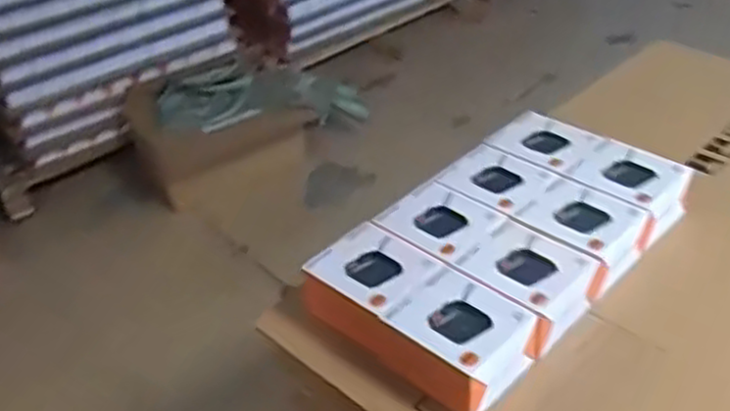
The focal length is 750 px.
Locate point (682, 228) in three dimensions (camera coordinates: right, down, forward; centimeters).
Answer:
(35.6, 2.5, 83.0)

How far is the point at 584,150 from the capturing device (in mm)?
865

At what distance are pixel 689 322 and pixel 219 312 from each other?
173.3 cm

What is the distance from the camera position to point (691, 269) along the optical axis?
2.554 ft

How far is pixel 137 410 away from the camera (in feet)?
7.181

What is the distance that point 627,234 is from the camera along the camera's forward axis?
0.756 meters

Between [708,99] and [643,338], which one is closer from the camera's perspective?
[643,338]

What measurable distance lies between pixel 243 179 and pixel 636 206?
1639mm

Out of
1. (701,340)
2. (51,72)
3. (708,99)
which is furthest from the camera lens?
(51,72)

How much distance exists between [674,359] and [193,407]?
1.248 metres

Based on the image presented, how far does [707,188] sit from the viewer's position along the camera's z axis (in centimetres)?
87.7

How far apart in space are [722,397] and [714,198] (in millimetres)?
286

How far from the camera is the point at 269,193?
7.574 ft

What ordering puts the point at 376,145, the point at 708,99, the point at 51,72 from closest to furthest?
the point at 708,99
the point at 51,72
the point at 376,145

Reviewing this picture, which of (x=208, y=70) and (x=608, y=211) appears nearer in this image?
(x=608, y=211)

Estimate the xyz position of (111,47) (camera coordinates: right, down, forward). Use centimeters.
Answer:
(-73.7, -45.8, 224.6)

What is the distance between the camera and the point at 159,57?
2329mm

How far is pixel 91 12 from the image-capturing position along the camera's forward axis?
7.222 feet

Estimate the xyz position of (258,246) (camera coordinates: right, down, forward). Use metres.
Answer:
(-0.320, 0.124, 2.285)

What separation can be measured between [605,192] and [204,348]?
169.3 cm

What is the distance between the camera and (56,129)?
7.307ft

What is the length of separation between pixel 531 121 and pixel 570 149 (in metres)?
0.077

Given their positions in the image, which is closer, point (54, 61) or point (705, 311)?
point (705, 311)
